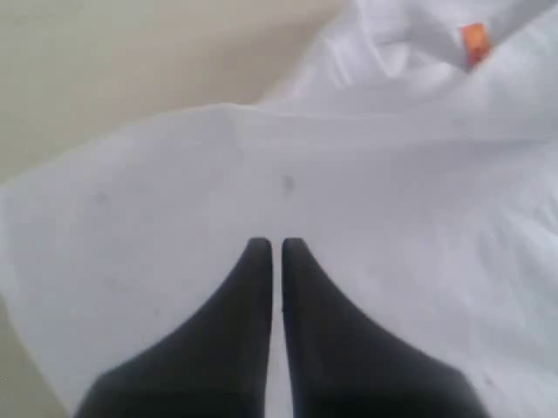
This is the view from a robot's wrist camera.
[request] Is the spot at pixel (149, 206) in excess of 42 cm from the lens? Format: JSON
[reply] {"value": false}
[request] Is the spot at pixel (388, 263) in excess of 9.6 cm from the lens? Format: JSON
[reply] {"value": true}
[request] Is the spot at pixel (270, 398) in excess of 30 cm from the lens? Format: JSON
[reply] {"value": false}
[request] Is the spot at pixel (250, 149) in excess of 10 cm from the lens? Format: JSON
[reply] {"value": true}
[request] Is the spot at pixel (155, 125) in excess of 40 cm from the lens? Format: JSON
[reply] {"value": false}
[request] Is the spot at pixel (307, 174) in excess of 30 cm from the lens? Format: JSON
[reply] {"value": false}
